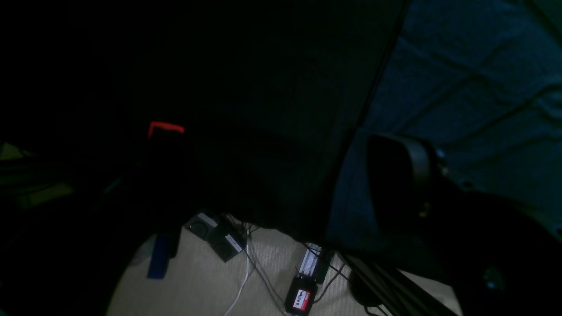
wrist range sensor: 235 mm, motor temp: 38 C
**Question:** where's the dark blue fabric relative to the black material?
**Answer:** The dark blue fabric is to the right of the black material.

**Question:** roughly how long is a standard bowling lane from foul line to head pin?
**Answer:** About 18.3 m (60 ft)

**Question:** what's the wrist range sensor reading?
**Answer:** The wrist range sensor reads 235 mm.

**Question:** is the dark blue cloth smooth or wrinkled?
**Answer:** It's wrinkled, with creases across it.

**Question:** How far back from the lens is the point at x=356, y=181? I need it in centimetres.
**Answer:** Along the camera's viewing axis, the point at x=356, y=181 is 24.6 centimetres out.

**Question:** Determine whether the point at x=523, y=131 is positioned at a distance of less than 20 centimetres from the camera.
**Answer:** Nope

**Question:** What's the z-distance of the point at pixel x=473, y=87 from the camera? I need it in centimetres.
**Answer:** The camera's distance to the point at pixel x=473, y=87 comes out to 27.7 centimetres.

**Question:** Compute the norm of the vector from the point at x=339, y=64 to the point at x=508, y=161. I need it in centimetres.
**Answer:** Measured in 3D, the distance from the point at x=339, y=64 to the point at x=508, y=161 is 24.2 centimetres.

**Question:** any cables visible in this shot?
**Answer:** Yes, there are cables near the bottom of the view.

